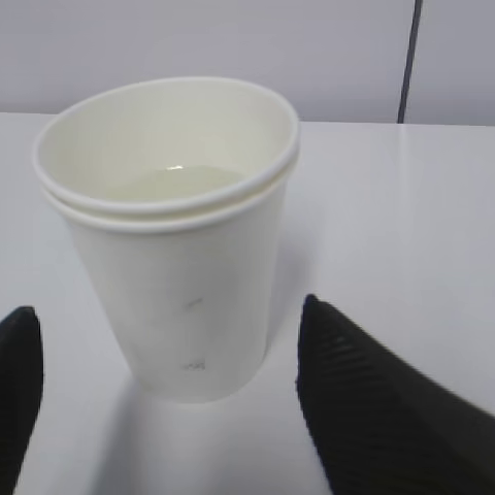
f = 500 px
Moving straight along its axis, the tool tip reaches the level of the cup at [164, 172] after 7.9 centimetres.
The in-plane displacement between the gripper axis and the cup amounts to 0.0 centimetres left and 1.5 centimetres up.
